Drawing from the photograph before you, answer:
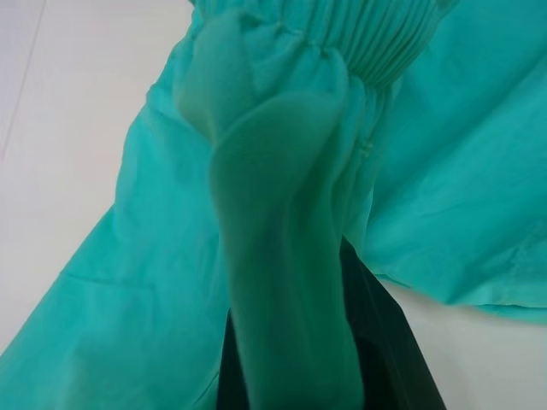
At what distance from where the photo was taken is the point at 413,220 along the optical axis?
0.153 metres

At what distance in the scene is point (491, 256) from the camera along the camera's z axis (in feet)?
0.486

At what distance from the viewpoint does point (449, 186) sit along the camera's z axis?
15.2 centimetres

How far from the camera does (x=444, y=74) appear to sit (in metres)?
0.162

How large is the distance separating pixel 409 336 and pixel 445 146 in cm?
11.7

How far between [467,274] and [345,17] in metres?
0.127

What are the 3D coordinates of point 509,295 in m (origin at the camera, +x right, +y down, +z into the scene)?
(0.103, 0.039, 0.144)

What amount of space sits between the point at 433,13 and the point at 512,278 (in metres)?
0.121

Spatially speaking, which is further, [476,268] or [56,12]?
[56,12]

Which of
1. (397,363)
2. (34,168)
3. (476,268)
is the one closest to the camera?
(397,363)

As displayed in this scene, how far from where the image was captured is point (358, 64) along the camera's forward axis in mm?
74

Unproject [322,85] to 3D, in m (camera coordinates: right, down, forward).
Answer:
(0.010, -0.025, 0.069)

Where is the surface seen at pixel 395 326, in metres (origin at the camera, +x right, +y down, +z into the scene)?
(0.024, 0.024, 0.067)

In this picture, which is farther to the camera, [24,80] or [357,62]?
[24,80]

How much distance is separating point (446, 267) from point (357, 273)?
0.326 ft

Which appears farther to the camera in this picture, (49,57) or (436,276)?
(49,57)

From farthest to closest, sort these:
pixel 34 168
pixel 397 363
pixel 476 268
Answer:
pixel 34 168 > pixel 476 268 > pixel 397 363

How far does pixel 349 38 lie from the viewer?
0.070m

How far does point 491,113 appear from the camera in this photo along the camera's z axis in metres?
0.156

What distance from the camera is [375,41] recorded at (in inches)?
2.84

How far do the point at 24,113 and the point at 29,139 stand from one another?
3.1cm

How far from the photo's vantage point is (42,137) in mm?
242
